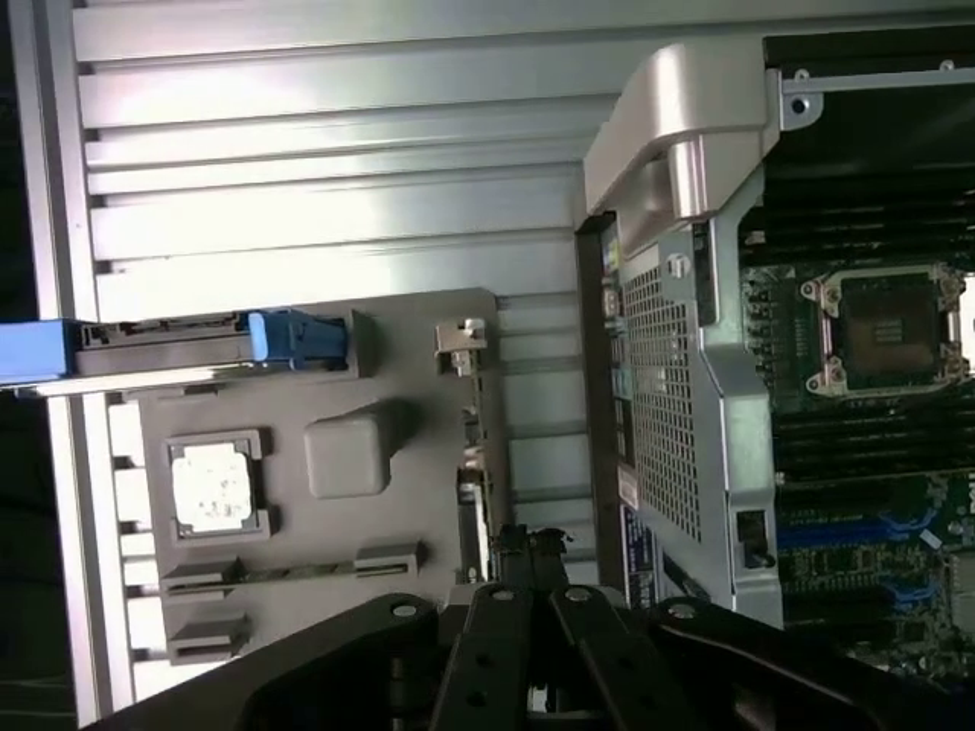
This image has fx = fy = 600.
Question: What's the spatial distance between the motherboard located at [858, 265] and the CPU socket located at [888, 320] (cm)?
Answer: 3.7 cm

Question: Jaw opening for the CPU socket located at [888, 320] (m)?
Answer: 0.081 m

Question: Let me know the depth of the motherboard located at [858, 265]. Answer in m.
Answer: 0.349 m

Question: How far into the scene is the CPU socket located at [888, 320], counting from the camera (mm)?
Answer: 349 mm

